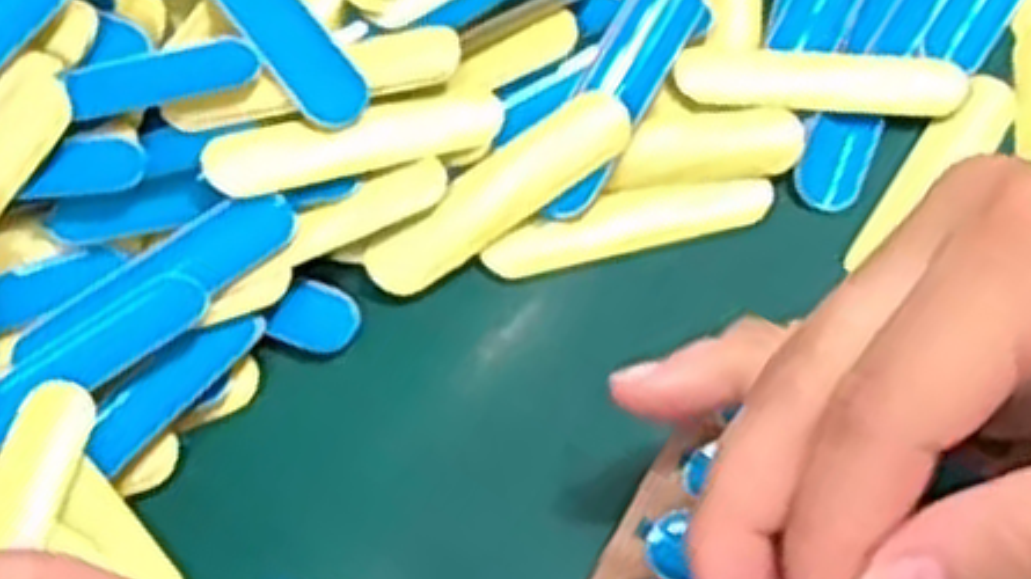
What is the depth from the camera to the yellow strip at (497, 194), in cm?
33.3
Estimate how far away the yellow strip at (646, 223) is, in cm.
33.5
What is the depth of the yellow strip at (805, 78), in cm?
34.9
